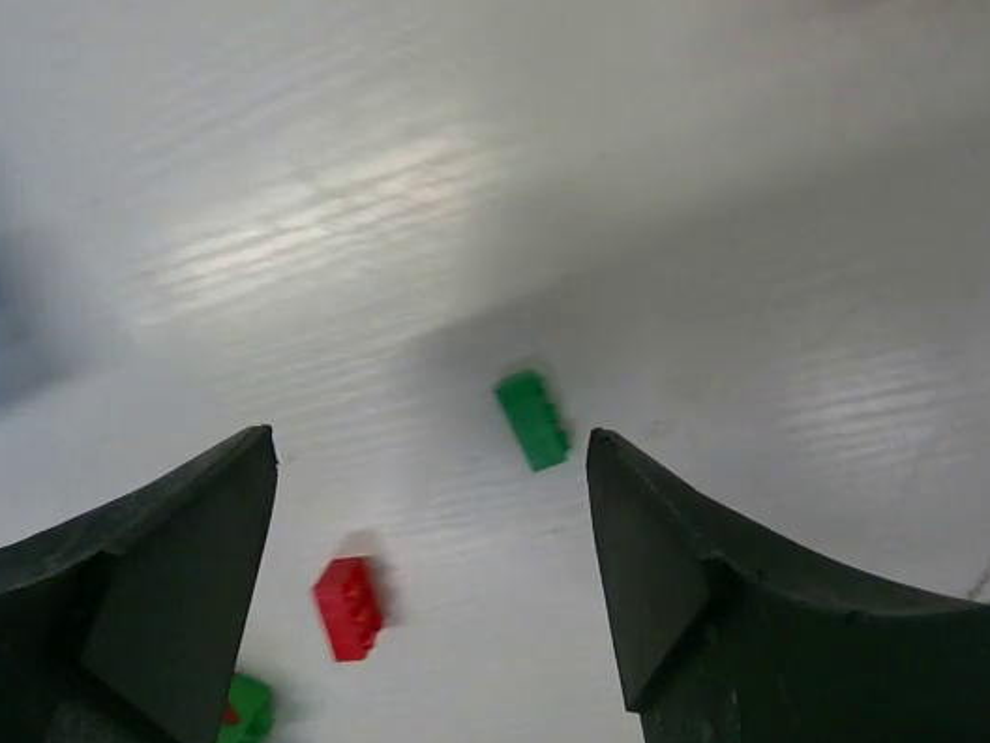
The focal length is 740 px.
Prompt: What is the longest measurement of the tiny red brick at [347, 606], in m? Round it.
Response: It comes to about 0.03 meters.

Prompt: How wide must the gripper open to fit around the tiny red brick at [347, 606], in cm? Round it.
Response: Somewhere near 2 centimeters.

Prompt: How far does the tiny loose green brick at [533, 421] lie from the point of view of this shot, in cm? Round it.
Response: 19 centimeters or so.

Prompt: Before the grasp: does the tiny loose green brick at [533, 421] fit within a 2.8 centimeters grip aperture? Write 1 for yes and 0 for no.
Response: 1

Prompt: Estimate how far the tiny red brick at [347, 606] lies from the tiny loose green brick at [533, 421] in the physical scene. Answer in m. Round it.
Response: 0.08 meters or so.

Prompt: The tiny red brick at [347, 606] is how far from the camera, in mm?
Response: The depth is 205 millimeters.

